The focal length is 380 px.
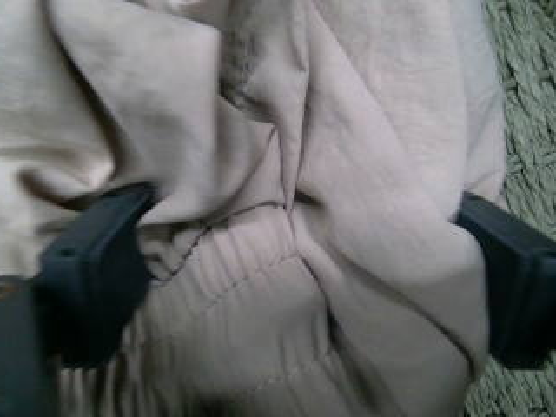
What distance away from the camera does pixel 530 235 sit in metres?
0.077

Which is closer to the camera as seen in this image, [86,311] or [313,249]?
[86,311]

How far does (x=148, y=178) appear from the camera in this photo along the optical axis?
95 mm

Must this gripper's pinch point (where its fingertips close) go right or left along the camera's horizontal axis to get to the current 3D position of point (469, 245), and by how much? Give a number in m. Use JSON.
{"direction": "right", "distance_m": 0.036}

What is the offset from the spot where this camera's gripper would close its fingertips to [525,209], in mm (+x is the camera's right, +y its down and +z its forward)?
(70, -2, 5)

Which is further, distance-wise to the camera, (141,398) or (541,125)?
(541,125)

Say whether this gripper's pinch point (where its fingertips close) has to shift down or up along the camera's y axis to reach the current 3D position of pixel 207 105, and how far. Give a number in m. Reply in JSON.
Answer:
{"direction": "up", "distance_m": 0.026}

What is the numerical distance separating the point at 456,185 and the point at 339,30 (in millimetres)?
45

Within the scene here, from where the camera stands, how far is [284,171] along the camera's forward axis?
0.303ft

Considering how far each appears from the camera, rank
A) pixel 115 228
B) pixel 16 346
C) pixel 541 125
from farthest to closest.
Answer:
pixel 541 125, pixel 115 228, pixel 16 346

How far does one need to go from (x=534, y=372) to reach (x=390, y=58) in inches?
4.02

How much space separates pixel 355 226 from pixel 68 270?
58mm

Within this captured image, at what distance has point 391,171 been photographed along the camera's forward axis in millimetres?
84

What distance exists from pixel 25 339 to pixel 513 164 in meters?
0.132

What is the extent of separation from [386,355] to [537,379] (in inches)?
2.57

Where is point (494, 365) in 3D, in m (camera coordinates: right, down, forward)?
(0.066, 0.048, 0.117)

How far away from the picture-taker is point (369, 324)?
0.085 m

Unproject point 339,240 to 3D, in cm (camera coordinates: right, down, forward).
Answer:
(1.4, 0.7, 8.6)

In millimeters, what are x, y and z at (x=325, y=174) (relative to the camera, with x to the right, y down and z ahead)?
(11, -8, 88)

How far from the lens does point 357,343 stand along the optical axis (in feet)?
0.282

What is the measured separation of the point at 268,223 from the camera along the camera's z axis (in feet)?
0.303

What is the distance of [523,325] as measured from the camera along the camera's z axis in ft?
0.244

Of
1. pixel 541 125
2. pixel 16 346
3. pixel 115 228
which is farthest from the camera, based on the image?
pixel 541 125

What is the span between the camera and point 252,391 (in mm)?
85

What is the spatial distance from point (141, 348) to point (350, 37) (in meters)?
0.089

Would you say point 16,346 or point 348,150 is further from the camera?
point 348,150

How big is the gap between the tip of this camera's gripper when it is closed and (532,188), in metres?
0.073
